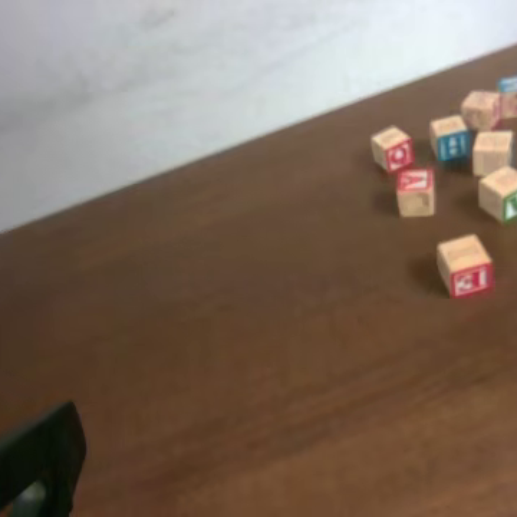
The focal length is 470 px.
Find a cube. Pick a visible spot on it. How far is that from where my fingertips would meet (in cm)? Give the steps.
Where the fingertips would meet: pixel (307, 424), depth ≈ 9.5 cm
Cube: pixel (463, 259), depth ≈ 33.8 cm
Forward = object depth - fingertip depth = 33.8 - 9.5 = 24.3 cm
Right of the fingertips ≈ 11.0 cm
Down from the fingertips ≈ -3.4 cm
Straight-line distance = sqrt(forward^2 + right^2 + down^2) = sqrt(24.3^2 + 11.0^2 + (-3.4)^2) = 26.9 cm
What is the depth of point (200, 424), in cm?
33.6
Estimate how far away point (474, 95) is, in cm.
48.8
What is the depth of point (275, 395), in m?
0.337
